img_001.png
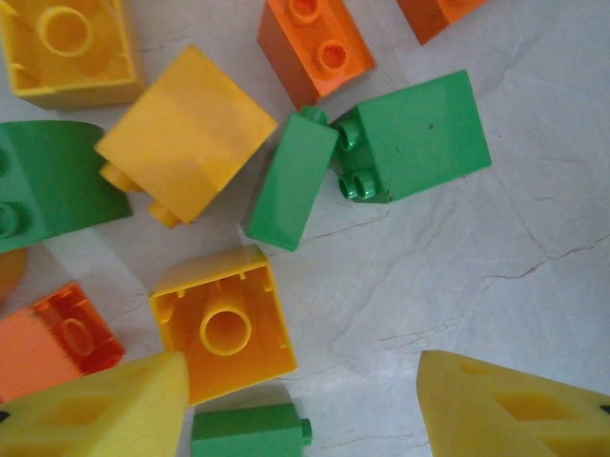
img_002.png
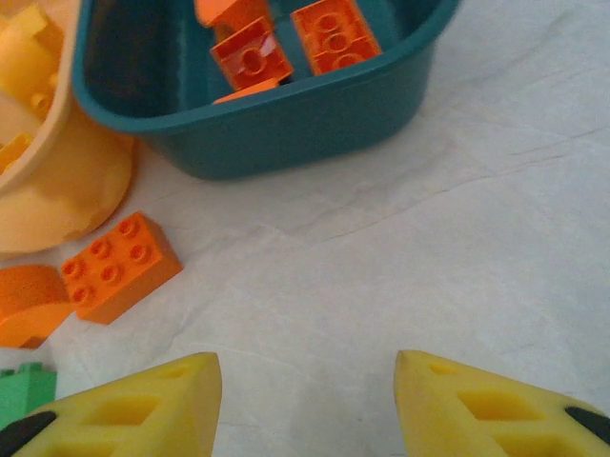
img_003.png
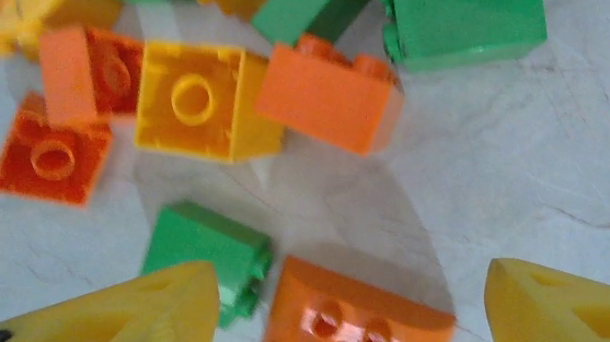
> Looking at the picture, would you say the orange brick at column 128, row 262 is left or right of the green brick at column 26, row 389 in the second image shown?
Right
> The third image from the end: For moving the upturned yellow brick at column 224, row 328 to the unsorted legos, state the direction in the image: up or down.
Up
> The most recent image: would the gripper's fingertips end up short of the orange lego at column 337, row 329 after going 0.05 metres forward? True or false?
False
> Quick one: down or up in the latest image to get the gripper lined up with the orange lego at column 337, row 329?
Down
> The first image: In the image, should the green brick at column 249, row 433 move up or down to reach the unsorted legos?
Up
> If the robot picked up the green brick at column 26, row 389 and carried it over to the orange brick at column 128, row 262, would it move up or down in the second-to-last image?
Up
